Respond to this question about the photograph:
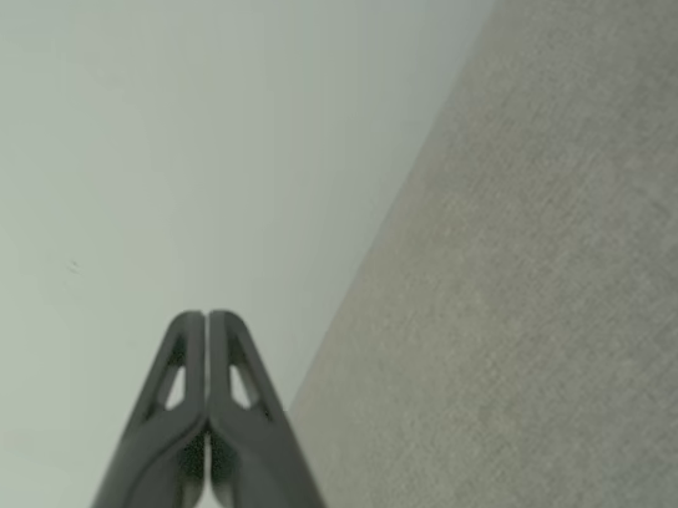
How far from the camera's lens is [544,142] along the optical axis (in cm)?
28.0

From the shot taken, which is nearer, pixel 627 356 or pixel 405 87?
pixel 627 356

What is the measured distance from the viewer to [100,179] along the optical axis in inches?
24.41

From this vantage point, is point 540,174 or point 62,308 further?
point 62,308

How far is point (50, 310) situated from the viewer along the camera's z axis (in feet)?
2.198

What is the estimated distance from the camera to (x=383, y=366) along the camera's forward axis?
0.366 m

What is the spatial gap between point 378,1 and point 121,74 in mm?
247

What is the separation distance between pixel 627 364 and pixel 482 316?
0.080 meters

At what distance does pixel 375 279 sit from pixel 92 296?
1.364 feet

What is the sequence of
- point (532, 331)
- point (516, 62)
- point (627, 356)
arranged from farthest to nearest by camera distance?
1. point (516, 62)
2. point (532, 331)
3. point (627, 356)

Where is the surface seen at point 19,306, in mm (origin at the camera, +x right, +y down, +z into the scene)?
(-373, 60, 656)

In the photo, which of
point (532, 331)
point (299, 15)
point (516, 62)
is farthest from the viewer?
point (299, 15)

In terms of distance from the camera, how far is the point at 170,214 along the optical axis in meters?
0.655

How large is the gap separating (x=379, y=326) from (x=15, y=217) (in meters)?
0.448

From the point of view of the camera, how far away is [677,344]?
0.196 metres

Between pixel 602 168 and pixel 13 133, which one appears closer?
pixel 602 168

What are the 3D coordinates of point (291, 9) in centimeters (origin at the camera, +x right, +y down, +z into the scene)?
(-4.5, -22.4, 57.3)

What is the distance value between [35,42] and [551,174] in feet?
1.611

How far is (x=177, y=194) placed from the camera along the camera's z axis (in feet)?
2.115

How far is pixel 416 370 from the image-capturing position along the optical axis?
0.326 meters

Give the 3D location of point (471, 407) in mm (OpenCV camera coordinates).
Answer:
(55, 66, 274)

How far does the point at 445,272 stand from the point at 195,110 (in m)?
0.372

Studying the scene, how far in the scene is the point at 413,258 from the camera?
14.59 inches
